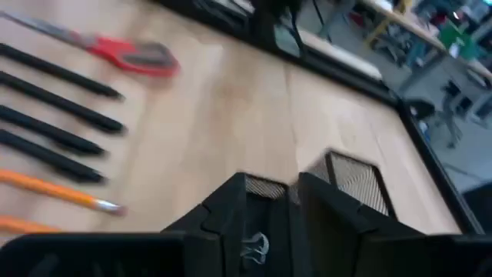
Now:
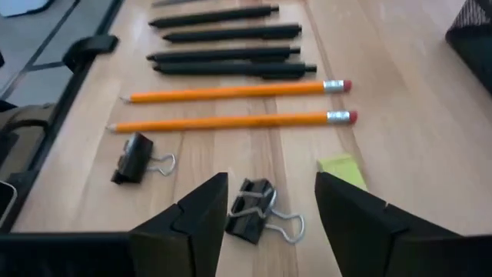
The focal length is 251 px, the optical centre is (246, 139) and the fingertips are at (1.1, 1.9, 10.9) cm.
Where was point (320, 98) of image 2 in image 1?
[91, 213]
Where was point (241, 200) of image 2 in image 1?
out of view
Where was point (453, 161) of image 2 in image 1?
out of view
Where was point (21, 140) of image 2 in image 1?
out of view
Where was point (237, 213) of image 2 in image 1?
out of view
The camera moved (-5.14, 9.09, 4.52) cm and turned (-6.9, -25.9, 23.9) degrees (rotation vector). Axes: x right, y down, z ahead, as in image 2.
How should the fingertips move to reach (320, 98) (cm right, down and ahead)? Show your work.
In image 1: (91, 213)
Lens distortion: small
Corrected for the turn = (91, 213) rotated by (6.9, 25.9, -23.9) degrees = (250, 201)
Disparity in y = 201 - 98 = 103 px
Pixels from centre = 201 - 139 = 62 px
Depth = (focal length × move down - pixels from centre × move ahead) / disparity = (251 × 9.09 - 62 × 4.52) / 103 = (2281.59 - 280.24) / 103 = 2001.35 / 103 = 19.4 cm
Right of the camera = (x - centre x) × depth / focal length = (320 - 246) × 19.4 / 251 = 5.7 cm
Down from the camera = (y - centre y) × depth / focal length = (98 - 139) × 19.4 / 251 = -3.2 cm
Offset = (right, down, depth) - fingertips = (5.7, -3.2, 19.4) - (1.1, 1.9, 10.9) = (4.6, -5.1, 8.5) cm
Is that point where the fingertips would close? no
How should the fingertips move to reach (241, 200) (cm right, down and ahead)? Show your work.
In image 1: out of view, so can't triangulate
Depth by eye ≈ 14.1 cm
Right of the camera = (x - centre x) × depth / focal length = (241 - 246) × 14.1 / 251 = -0.3 cm
Down from the camera = (y - centre y) × depth / focal length = (200 - 139) × 14.1 / 251 = 3.4 cm
Offset = (right, down, depth) - fingertips = (-0.3, 3.4, 14.1) - (1.1, 1.9, 10.9) = (-1.4, 1.5, 3.2) cm
Is that point where the fingertips would close? no
